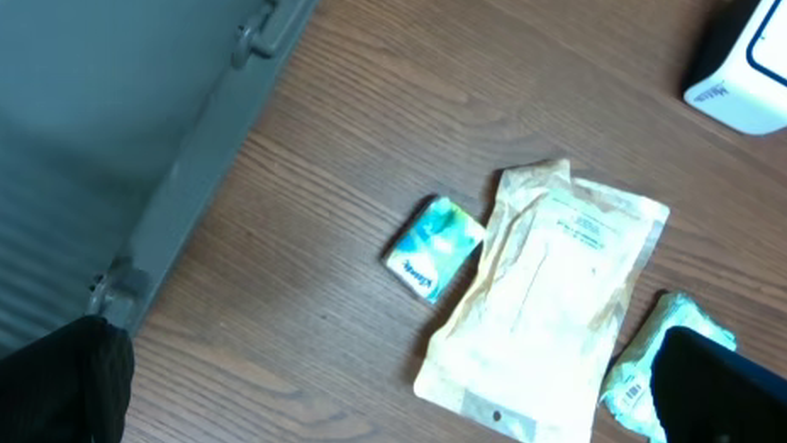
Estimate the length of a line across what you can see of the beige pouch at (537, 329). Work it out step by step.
Physical span ≈ 22.1 cm
Endpoints: (495, 428), (599, 185)
Span in pixels = √((599 - 495)² + (428 - 185)²) = 264 px
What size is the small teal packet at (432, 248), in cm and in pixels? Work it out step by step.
Physical span ≈ 7.3 cm
Endpoints: (407, 283), (462, 210)
Span in pixels = √((462 - 407)² + (283 - 210)²) = 91 px
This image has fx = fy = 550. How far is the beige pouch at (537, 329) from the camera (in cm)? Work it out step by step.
Distance from the camera = focal length × physical span / span in pixels = 550 × 22.1 / 264 = 46.0 cm
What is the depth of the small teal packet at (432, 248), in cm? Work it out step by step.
Distance from the camera = focal length × physical span / span in pixels = 550 × 7.3 / 91 = 44.1 cm
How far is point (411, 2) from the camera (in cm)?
49.5
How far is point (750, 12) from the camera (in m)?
0.466
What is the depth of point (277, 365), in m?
0.439
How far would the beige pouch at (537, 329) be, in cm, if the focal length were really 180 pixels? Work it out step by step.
Distance from the camera = focal length × physical span / span in pixels = 180 × 22.1 / 264 = 15.1 cm
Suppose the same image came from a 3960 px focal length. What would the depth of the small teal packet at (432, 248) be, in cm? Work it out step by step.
Distance from the camera = focal length × physical span / span in pixels = 3960 × 7.3 / 91 = 317.7 cm
